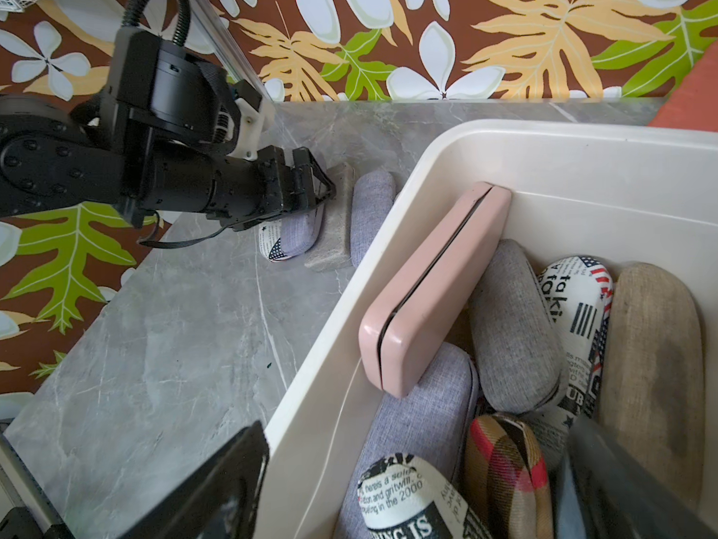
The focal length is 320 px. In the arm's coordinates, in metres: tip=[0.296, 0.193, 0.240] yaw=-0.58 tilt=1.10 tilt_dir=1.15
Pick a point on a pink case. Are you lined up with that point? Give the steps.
Pink case: pixel (410, 315)
Spot straight below the gripper: (469, 476)
Error right in the image ≈ -0.015 m
Error up in the image ≈ 0.064 m
Image right, in the arm's axes = (cos(yaw), sin(yaw)) = (cos(-0.58), sin(-0.58)) = (0.836, -0.548)
Image up, in the arm's axes = (-sin(yaw), cos(yaw)) = (0.548, 0.836)
Move = error right · image right + error up · image up = -0.015 · (0.836, -0.548) + 0.064 · (0.548, 0.836) = (0.023, 0.062) m
New position = tip + move = (0.296, 0.193) + (0.023, 0.062) = (0.319, 0.255) m
Length of the move = √(0.023² + 0.062²) = 0.066 m
Lined up (within 0.02 m)? 0.066 ≥ 0.02, so no
